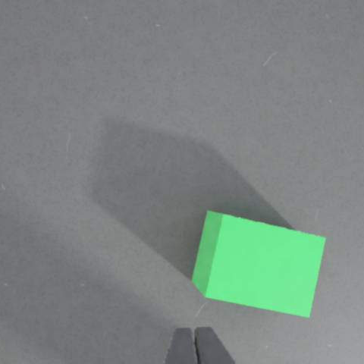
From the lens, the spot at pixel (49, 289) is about 25.7 centimetres away.
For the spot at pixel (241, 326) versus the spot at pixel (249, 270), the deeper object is the spot at pixel (241, 326).
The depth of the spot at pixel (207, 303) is 27.9 centimetres.
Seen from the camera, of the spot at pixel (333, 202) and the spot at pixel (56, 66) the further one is the spot at pixel (333, 202).
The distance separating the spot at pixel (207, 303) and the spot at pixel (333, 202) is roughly 13.2 centimetres.
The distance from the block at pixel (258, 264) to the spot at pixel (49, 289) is 14.9 centimetres.
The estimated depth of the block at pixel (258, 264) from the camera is 24.4 centimetres.
